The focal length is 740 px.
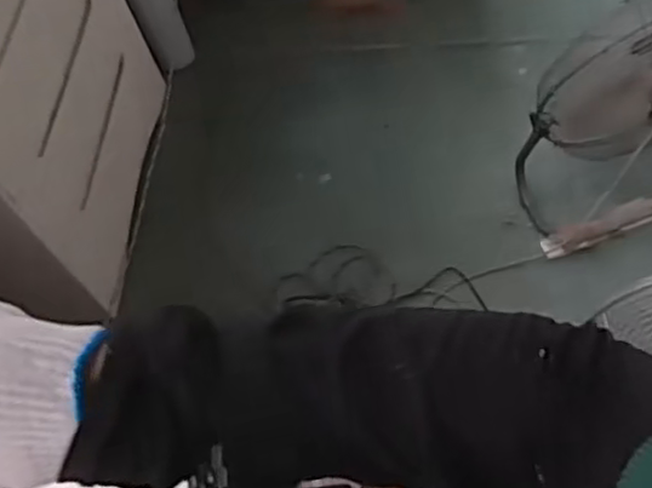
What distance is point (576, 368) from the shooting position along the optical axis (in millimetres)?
295

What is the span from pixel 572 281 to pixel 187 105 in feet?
3.230

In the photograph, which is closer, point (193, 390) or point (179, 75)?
point (193, 390)

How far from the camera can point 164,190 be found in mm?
1687

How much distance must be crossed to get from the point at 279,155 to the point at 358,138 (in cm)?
18.9

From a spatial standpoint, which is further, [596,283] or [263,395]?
[596,283]

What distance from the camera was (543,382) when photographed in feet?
0.970

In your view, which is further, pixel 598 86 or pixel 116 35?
pixel 116 35

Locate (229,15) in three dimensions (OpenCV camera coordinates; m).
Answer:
(-0.247, -0.592, 1.899)

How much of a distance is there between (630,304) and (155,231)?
98.3cm

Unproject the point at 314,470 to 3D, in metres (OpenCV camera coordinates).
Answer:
(-0.004, 0.086, 0.291)

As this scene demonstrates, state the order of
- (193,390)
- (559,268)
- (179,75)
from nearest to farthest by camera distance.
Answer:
(193,390) < (559,268) < (179,75)

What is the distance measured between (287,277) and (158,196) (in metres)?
0.359

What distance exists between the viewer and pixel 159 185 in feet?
5.567

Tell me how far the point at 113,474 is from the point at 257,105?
154.2 cm

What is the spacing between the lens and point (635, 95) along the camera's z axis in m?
1.329

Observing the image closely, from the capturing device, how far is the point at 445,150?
1623mm

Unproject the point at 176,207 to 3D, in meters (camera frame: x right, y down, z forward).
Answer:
(-0.327, -0.083, 1.668)

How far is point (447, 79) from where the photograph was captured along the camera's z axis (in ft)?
5.466

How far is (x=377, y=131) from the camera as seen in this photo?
1.695m

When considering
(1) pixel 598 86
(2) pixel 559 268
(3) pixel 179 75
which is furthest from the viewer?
(3) pixel 179 75

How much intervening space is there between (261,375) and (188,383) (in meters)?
0.028

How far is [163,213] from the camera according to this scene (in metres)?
1.653
